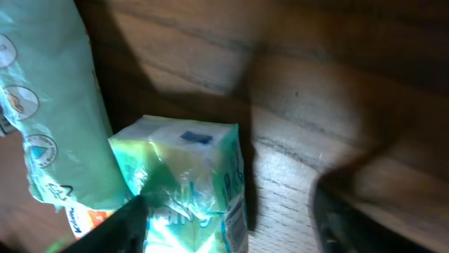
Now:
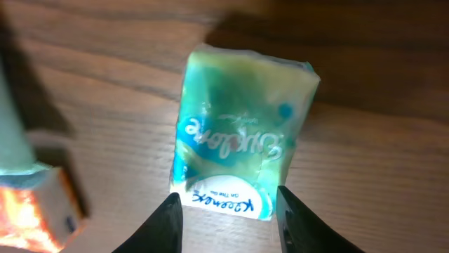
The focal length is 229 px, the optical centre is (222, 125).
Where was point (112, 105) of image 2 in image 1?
hidden
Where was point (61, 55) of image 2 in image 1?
[168, 84]
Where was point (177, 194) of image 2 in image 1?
on the gripper
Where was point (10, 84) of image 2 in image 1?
[109, 104]
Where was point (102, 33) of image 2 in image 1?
[227, 67]
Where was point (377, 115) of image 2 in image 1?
out of view
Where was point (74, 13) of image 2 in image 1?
[193, 37]
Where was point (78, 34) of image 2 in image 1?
[194, 63]
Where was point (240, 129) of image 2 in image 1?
moved
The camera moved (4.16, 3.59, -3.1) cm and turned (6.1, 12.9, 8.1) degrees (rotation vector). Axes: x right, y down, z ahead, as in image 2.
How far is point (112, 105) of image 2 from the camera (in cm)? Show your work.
Same point in image 1: hidden, so can't triangulate
Depth ≈ 13.1 cm
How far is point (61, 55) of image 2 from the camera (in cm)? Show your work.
Same point in image 1: (168, 84)
Lens distortion: small
Corrected for the turn = (168, 84) rotated by (-6.1, -12.9, -8.1) degrees = (107, 119)
Shift in y = 119 - 55 = 64 px
Pixels from centre = 119 - 125 = -6 px
Depth = (focal length × move down - pixels from centre × move ahead) / shift = (229 × 3.59 - (-6) × (-3.1)) / 64 = (822.11 - 18.6) / 64 = 803.51 / 64 = 12.6 cm
